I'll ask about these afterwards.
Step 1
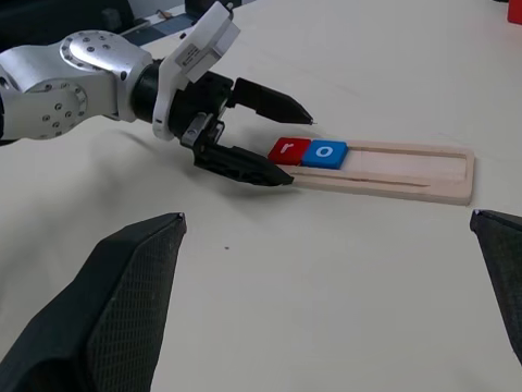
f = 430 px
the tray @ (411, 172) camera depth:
32.7 cm
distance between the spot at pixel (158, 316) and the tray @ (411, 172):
28.2 cm
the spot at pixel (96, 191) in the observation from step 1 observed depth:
40.2 cm
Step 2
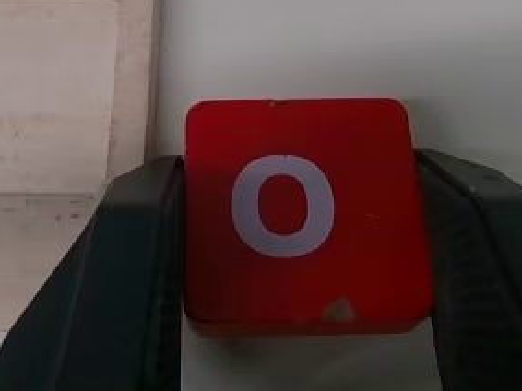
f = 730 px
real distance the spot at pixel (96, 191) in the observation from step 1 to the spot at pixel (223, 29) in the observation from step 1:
19.6 cm
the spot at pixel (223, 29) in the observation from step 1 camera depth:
30.1 cm
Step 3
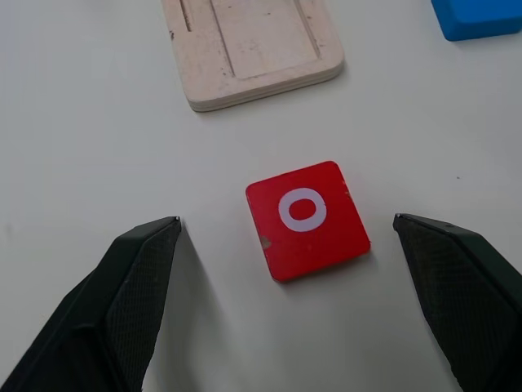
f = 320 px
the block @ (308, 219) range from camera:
9.4 cm
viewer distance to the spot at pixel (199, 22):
12.1 cm
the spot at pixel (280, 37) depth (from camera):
12.0 cm
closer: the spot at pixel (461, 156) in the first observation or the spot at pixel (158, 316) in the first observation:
The spot at pixel (158, 316) in the first observation
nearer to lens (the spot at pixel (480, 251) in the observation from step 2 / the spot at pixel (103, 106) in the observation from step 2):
The spot at pixel (480, 251) in the observation from step 2
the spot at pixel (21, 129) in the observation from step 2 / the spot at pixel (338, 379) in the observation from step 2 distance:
5.8 cm
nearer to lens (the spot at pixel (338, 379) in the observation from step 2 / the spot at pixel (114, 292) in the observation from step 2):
The spot at pixel (114, 292) in the observation from step 2
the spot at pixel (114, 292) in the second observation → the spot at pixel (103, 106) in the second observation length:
4.7 cm
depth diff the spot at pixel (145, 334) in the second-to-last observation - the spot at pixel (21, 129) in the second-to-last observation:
-4.3 cm
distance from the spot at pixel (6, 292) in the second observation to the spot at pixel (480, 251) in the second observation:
6.3 cm
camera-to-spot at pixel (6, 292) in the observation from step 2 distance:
10.0 cm
